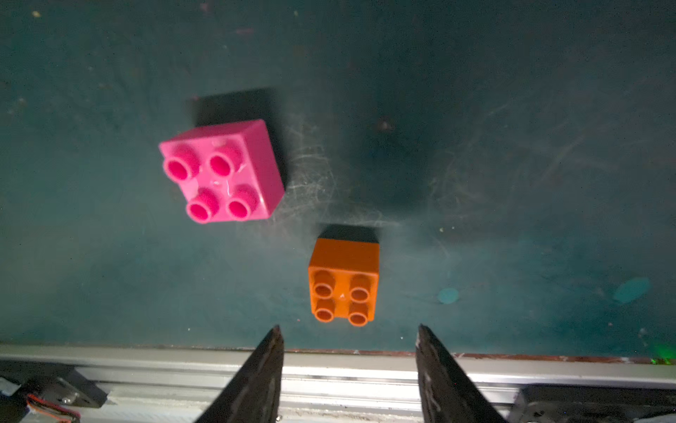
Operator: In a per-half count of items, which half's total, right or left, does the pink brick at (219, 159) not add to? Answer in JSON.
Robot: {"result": "right"}
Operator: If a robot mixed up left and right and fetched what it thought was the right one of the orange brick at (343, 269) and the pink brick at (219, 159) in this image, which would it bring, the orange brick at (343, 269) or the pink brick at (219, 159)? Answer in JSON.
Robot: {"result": "the pink brick"}
